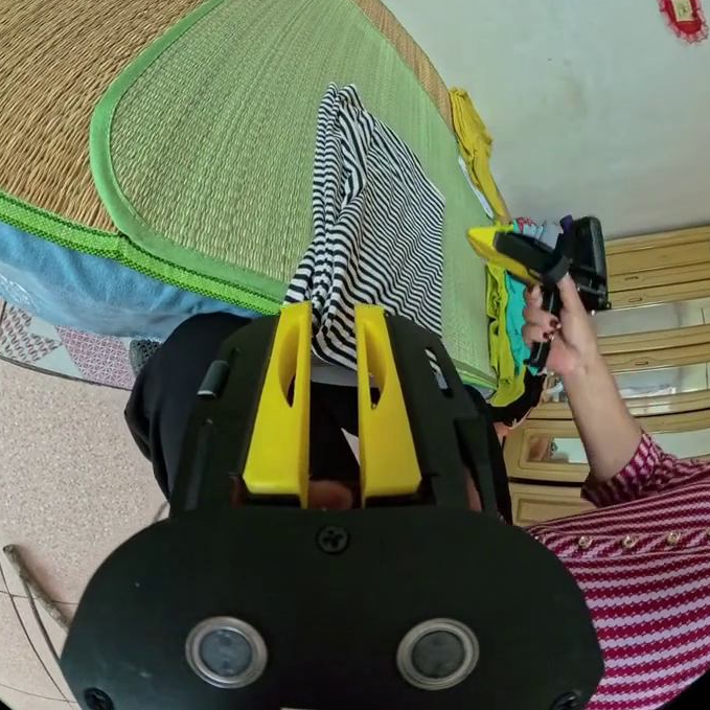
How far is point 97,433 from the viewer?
0.67 meters

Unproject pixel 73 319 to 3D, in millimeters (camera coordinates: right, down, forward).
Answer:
(-331, -30, 244)

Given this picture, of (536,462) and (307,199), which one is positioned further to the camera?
(536,462)

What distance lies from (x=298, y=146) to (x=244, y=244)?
0.19 m

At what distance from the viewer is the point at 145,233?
190 millimetres

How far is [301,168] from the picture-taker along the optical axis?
33.8cm

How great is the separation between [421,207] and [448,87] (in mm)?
1060

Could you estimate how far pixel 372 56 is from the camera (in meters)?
0.51

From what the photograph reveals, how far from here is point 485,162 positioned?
1.17m

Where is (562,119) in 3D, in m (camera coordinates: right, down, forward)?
(1.140, -1.183, 0.994)

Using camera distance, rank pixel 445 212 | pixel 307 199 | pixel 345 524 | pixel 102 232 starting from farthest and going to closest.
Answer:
pixel 445 212
pixel 307 199
pixel 102 232
pixel 345 524

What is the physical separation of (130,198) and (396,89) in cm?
80.7

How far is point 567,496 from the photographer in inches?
67.51

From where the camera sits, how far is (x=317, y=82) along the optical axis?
14.19 inches

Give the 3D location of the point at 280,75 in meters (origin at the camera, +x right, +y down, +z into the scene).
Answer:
(-0.106, -0.413, 0.299)

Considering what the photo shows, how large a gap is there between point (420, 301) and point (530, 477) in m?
2.13

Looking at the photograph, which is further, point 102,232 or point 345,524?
point 102,232

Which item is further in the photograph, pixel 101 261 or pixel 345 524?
pixel 101 261

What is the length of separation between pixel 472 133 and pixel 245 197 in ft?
4.35

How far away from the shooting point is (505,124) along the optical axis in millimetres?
1140

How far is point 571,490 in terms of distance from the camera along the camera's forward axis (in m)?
1.71

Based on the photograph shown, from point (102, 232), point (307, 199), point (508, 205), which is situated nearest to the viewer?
point (102, 232)

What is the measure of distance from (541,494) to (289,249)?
8.056 ft
